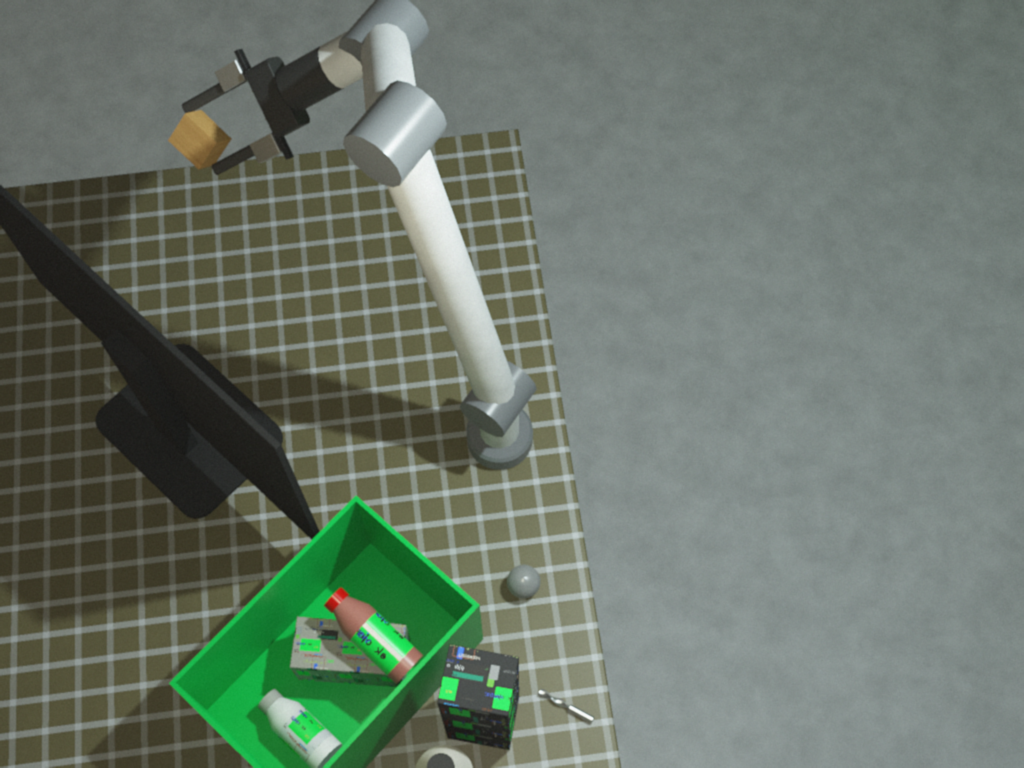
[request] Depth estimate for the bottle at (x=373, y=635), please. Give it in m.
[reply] 1.58 metres.
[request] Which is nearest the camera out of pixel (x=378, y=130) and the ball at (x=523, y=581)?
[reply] Pixel (x=378, y=130).
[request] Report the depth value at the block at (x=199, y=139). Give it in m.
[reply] 1.56 metres.
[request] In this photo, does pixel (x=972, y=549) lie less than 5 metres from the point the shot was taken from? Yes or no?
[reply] Yes.
